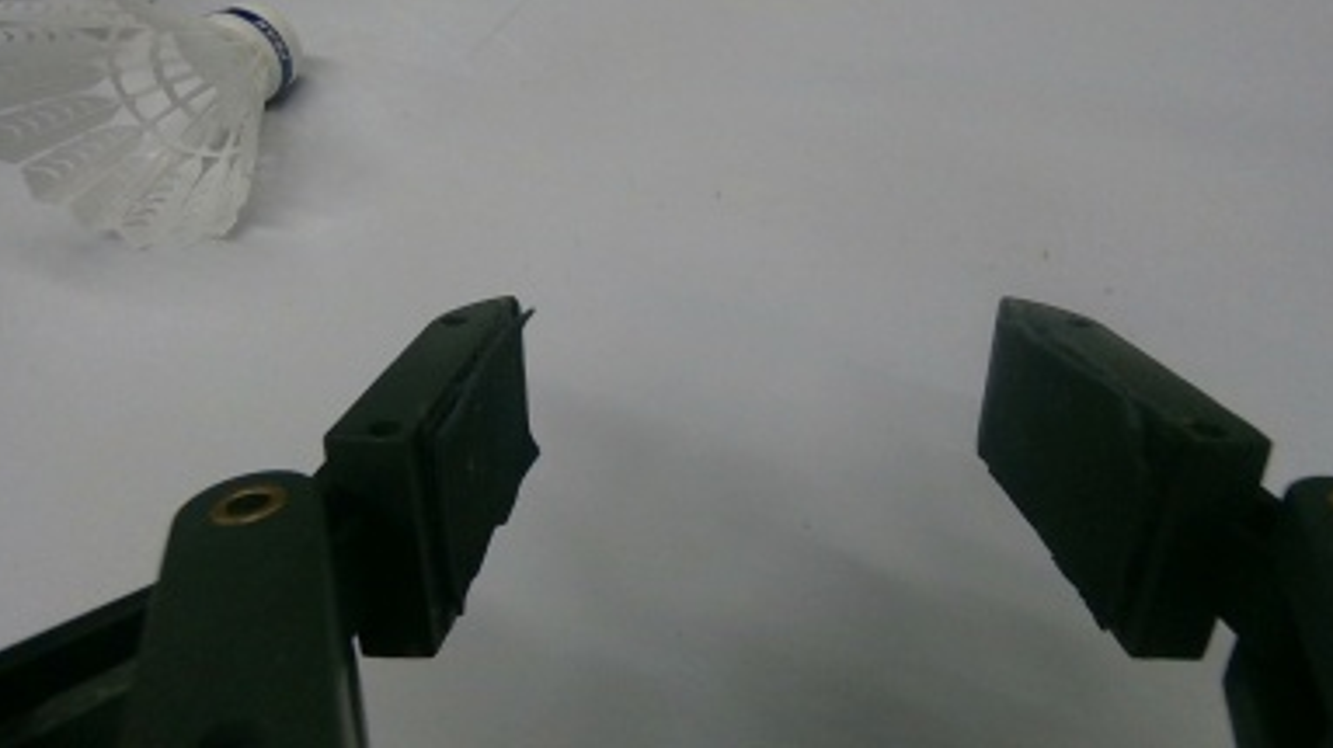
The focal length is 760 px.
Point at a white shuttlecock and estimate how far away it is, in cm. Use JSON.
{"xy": [120, 88], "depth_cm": 18.9}
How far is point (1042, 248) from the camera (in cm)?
15.9
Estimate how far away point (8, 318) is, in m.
0.18
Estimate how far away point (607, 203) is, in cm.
18.2
